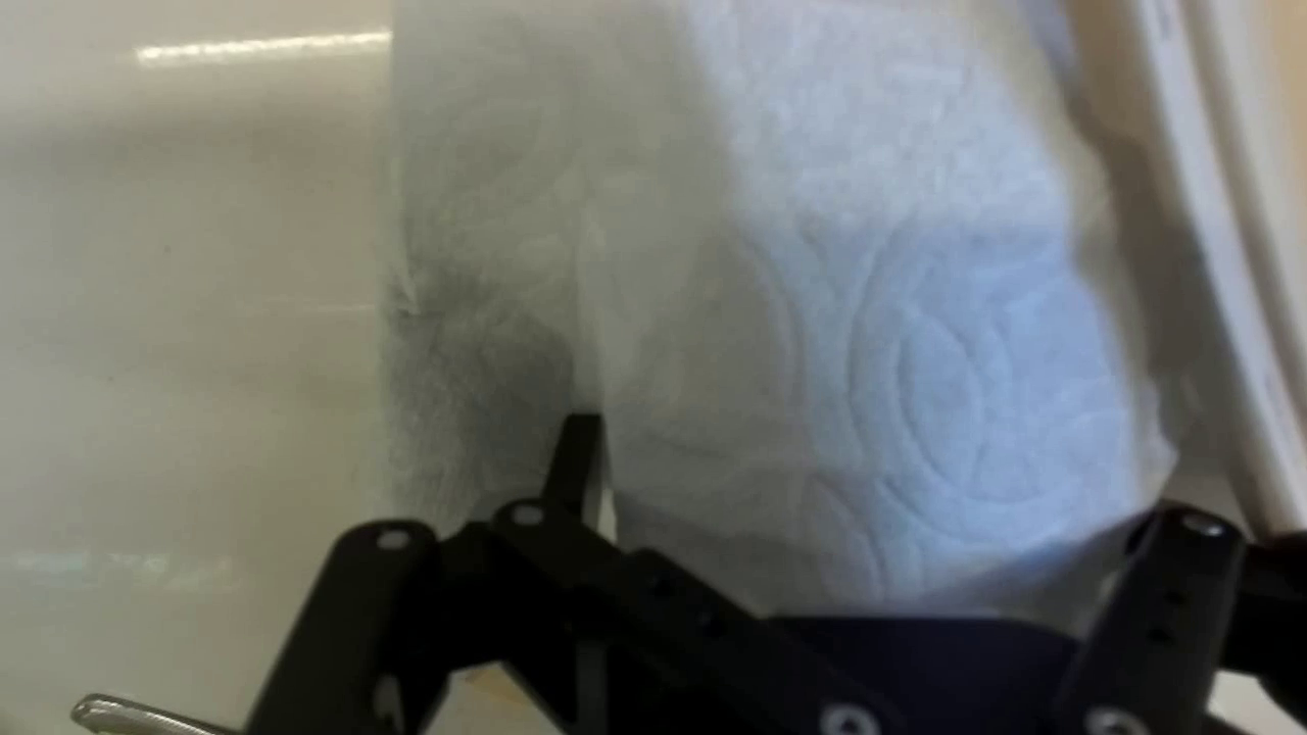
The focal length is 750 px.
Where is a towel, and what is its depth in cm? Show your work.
Location: (920, 337)
Edge pixels: (386, 315), (1138, 315)
Size in pixels = 1138 − 386 = 752 px
Real size ≈ 13.9 cm
Distance from the camera = focal length × real size ÷ size in pixels = 750 × 13.9 ÷ 752 = 13.9 cm
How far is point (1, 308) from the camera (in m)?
0.162
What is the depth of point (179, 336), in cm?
16.2
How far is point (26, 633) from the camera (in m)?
0.224
